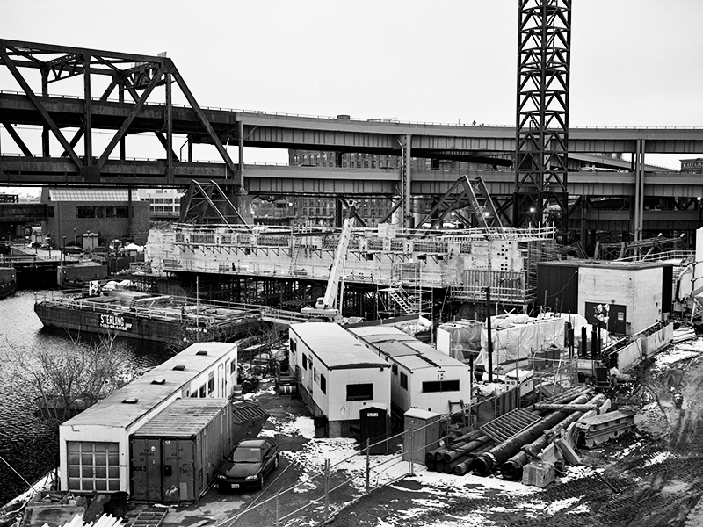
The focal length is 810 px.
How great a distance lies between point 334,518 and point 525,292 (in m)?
33.2

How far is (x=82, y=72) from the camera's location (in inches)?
2695

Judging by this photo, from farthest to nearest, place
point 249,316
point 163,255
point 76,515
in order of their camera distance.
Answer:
1. point 163,255
2. point 249,316
3. point 76,515

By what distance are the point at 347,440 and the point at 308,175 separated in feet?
174

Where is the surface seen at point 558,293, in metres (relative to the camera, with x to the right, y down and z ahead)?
(11.90, 1.74, 46.52)

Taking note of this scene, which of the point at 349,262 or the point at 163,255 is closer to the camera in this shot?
the point at 349,262

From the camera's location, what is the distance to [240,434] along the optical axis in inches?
952

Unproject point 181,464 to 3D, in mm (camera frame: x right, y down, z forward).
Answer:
(-4050, 4782, 19217)

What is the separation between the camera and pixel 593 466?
22060 mm

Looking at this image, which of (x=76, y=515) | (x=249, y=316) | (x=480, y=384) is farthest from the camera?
(x=249, y=316)

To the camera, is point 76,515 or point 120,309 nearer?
point 76,515

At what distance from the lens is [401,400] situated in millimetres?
26085

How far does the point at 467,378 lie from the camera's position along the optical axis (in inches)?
1003

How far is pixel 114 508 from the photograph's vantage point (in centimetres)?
1873

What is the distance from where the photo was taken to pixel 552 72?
69.8 metres

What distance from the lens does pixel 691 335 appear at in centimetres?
4302

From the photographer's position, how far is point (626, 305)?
4247 centimetres

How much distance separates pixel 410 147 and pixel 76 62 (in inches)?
1239

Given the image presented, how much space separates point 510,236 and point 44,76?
40910 millimetres

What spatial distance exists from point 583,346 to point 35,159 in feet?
151

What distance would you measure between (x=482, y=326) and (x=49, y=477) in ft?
68.3

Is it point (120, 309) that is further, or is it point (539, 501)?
point (120, 309)

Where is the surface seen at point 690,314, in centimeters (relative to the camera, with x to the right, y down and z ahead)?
(2062, 308, 4925)
